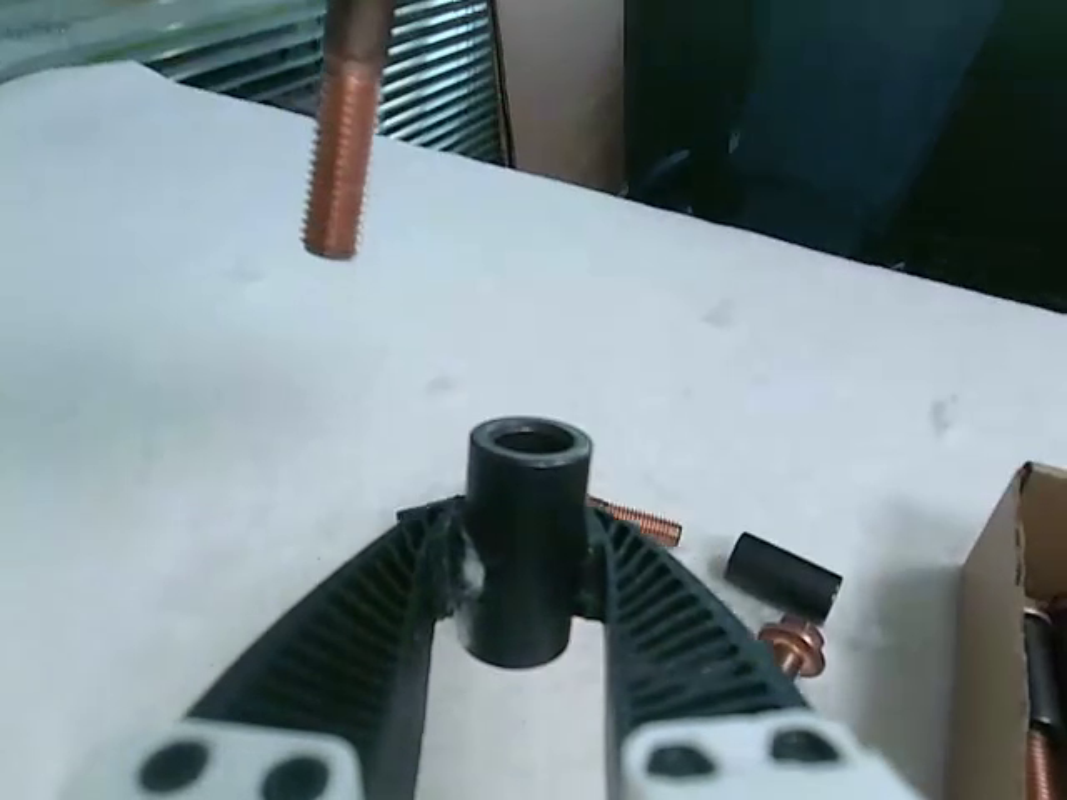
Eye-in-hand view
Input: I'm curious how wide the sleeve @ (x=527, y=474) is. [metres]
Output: 0.020 metres
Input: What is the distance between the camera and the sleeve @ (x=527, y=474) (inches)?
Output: 4.6 inches
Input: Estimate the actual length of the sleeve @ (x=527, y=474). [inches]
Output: 1.7 inches
